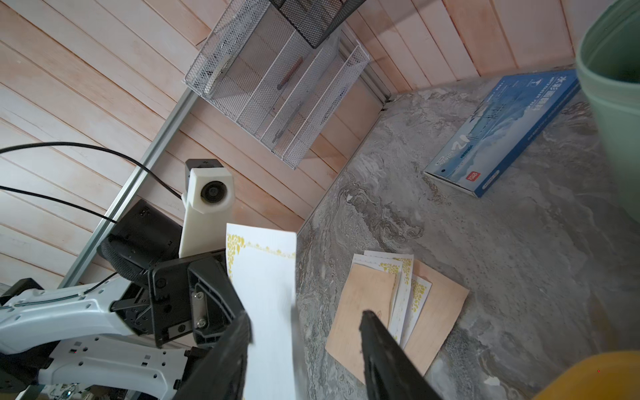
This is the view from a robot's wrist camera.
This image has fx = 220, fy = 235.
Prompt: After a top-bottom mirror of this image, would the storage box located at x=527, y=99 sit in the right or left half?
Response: right

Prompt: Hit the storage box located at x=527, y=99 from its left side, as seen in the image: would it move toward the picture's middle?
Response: no

